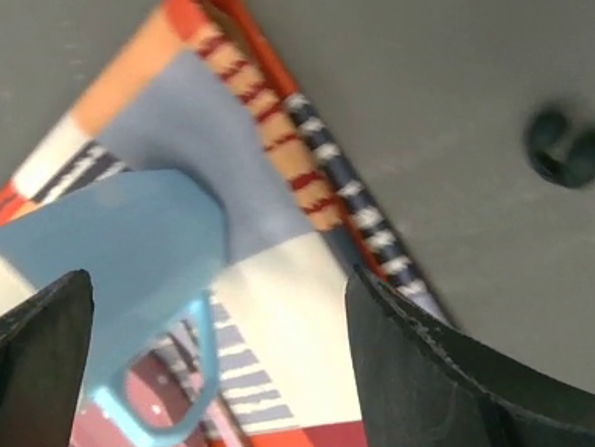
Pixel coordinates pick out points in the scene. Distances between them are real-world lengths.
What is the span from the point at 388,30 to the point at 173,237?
0.123m

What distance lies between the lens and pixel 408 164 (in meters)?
0.238

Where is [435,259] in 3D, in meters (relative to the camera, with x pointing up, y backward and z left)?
(-0.014, -0.250, -0.054)

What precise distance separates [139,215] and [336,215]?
83 mm

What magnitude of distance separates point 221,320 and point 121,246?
109 mm

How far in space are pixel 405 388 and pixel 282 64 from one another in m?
0.173

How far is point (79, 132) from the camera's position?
30.6 cm

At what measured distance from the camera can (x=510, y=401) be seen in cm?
7.7

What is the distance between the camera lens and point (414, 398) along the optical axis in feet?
0.323

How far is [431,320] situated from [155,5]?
215 millimetres

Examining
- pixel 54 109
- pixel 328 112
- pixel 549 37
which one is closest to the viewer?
pixel 549 37

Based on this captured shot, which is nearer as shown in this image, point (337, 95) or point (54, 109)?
point (337, 95)

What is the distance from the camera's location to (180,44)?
243 mm

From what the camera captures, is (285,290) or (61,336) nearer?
(61,336)

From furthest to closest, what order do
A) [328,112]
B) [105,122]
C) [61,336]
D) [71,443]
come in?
[71,443], [105,122], [328,112], [61,336]

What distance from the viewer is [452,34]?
20.9 cm

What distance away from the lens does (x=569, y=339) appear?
0.769 feet

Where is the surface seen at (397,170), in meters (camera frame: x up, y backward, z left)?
(0.021, -0.241, -0.039)

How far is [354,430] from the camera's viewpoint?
31.4 centimetres

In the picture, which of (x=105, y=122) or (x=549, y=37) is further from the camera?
(x=105, y=122)

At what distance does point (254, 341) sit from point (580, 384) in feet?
0.509

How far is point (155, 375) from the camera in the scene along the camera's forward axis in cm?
36.7

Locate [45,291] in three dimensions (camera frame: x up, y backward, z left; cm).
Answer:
(-1.4, -11.9, 5.1)
